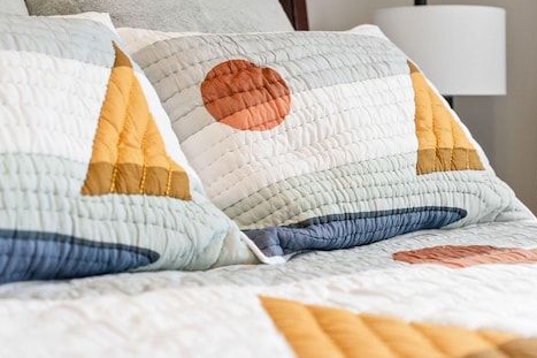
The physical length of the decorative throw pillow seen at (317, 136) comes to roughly 0.71 m.
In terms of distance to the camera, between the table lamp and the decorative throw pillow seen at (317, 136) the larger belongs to the table lamp.
